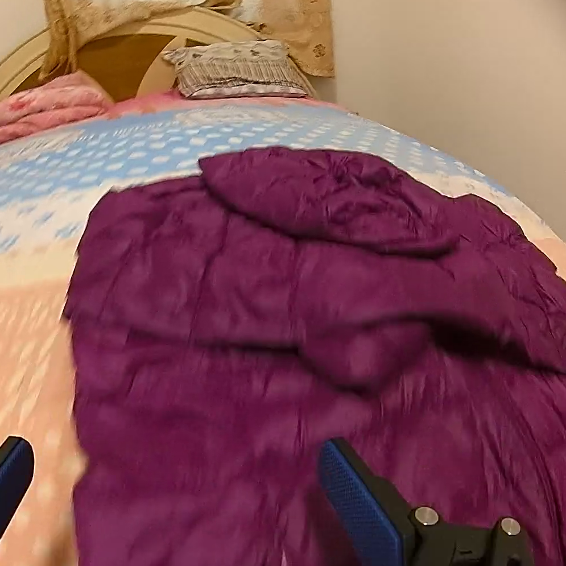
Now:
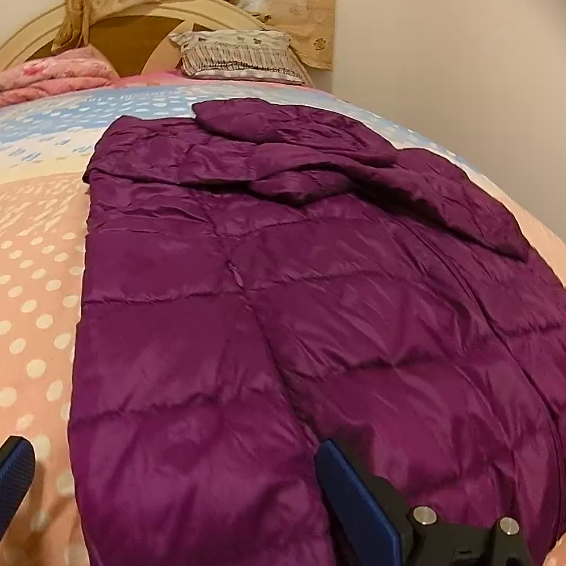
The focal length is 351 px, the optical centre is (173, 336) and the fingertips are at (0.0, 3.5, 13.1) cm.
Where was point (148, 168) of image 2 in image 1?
[150, 315]
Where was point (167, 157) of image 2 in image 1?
[175, 290]
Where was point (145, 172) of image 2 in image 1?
[146, 322]
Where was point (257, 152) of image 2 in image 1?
[304, 280]
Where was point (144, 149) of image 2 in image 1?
[141, 270]
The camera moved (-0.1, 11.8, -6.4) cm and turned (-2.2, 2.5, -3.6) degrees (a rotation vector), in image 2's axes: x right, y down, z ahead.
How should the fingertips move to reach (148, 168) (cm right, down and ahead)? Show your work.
Same point in image 1: (150, 315)
Lens distortion: too large to triangulate
Estimated depth ≈ 26.0 cm
Right of the camera ≈ -2.0 cm
Down from the camera ≈ -13.6 cm
Offset = (right, down, depth) − fingertips = (-2.0, -13.6, 26.0) − (0.0, 3.5, 13.1) = (-2.0, -17.1, 12.9) cm
If I closed now, would that point be between the fingertips? no
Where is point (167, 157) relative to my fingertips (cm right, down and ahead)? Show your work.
Same point in image 1: (175, 290)
Lens distortion: too large to triangulate
Estimated depth ≈ 27.4 cm
Right of the camera ≈ -0.5 cm
Down from the camera ≈ -15.4 cm
Offset = (right, down, depth) − fingertips = (-0.5, -15.4, 27.4) − (0.0, 3.5, 13.1) = (-0.5, -18.9, 14.3) cm
If I closed now, would that point be between the fingertips? no
